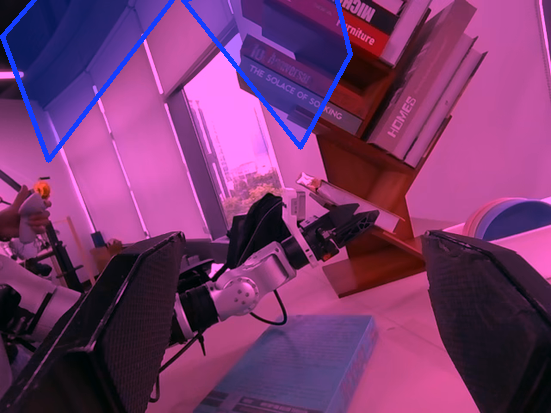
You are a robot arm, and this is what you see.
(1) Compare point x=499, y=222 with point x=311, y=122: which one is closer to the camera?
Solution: Point x=499, y=222
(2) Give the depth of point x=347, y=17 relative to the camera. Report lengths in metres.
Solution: 0.517 metres
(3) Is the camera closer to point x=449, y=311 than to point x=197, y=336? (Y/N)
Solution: Y
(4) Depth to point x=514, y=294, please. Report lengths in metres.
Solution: 0.065 metres
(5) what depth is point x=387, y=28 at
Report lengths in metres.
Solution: 0.526 metres
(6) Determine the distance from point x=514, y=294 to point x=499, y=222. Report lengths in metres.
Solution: 0.496 metres
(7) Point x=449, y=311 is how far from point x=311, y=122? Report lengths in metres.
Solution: 0.525 metres
